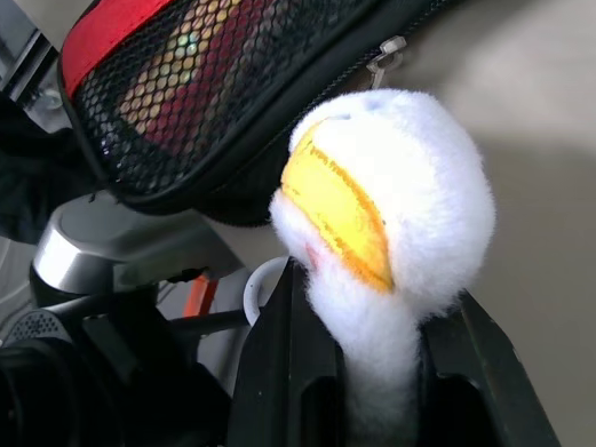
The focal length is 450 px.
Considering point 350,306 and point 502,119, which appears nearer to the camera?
point 350,306

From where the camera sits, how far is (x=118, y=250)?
0.34 m

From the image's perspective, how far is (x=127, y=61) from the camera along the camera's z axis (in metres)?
0.16

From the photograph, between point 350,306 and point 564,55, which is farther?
point 564,55

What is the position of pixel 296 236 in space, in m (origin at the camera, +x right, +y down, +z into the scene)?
(0.000, 0.002, 0.070)

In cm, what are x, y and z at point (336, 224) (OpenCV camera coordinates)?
(0.5, 0.0, 6.3)

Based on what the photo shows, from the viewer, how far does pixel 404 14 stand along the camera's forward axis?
0.11 meters

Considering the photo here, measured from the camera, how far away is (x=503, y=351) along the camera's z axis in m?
0.06

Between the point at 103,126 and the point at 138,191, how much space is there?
0.117ft

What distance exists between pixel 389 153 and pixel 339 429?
0.04m

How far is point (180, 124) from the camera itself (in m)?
0.14

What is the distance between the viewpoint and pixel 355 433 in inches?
2.60

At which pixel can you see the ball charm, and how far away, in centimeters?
(388, 206), 6.0 centimeters

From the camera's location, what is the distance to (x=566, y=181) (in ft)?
0.37

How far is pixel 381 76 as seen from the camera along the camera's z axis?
0.425ft

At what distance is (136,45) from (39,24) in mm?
116

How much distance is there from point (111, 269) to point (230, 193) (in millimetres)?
249

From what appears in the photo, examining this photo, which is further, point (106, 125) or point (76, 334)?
point (76, 334)
